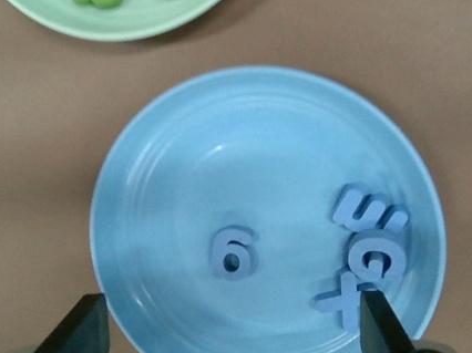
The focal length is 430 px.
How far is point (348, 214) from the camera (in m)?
0.243
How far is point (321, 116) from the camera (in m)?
0.240
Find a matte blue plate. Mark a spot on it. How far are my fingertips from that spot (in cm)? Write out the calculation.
Where the fingertips would meet: pixel (235, 298), depth ≈ 16.4 cm
Matte blue plate: pixel (162, 207), depth ≈ 26.5 cm
Forward = object depth - fingertip depth = 26.5 - 16.4 = 10.1 cm
Right of the fingertips ≈ -5.2 cm
Down from the fingertips ≈ -1.9 cm
Straight-line distance = √(forward² + right² + down²) = √(10.1² + (-5.2)² + (-1.9)²) = 11.5 cm
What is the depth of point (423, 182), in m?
0.220
